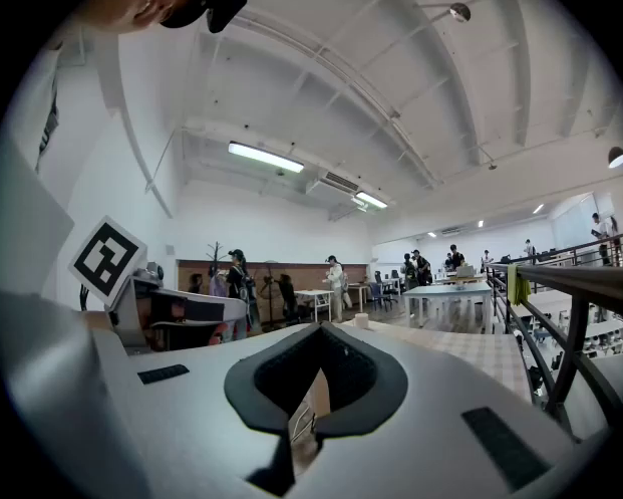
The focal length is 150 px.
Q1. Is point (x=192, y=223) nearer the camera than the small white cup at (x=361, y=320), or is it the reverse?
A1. The small white cup at (x=361, y=320), I think.

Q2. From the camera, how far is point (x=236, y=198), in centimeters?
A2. 311.5 cm.

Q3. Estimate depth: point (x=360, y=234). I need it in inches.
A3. About 201.3 in from the camera.

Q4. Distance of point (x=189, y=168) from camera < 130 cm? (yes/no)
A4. no

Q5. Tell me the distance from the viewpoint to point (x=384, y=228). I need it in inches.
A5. Maybe 191.2 in.

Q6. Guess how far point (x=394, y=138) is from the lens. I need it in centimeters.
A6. Roughly 211.5 cm.

